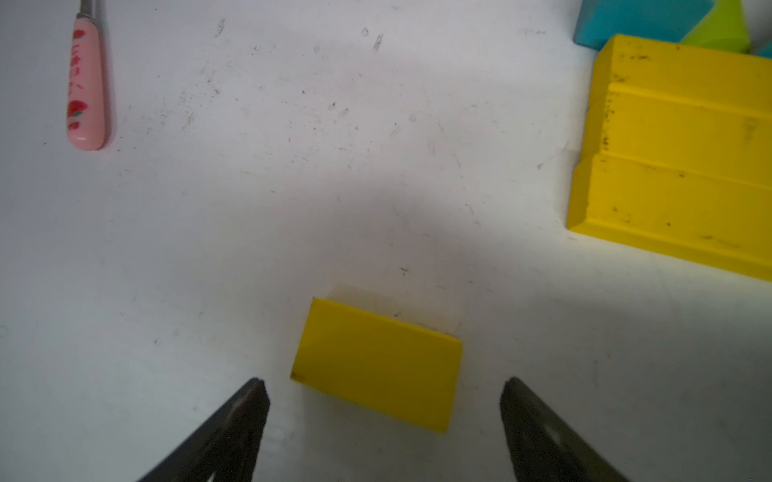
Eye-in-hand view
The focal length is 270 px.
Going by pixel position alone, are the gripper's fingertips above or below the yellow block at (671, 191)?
The gripper's fingertips appear below the yellow block at (671, 191) in the picture.
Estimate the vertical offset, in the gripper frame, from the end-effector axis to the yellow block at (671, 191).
It's 2.2 in up in the gripper's frame.
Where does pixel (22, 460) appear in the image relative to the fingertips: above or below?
In the image, pixel (22, 460) is below the fingertips.
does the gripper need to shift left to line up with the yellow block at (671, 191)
No.
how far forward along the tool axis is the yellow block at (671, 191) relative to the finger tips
1.6 in or so.
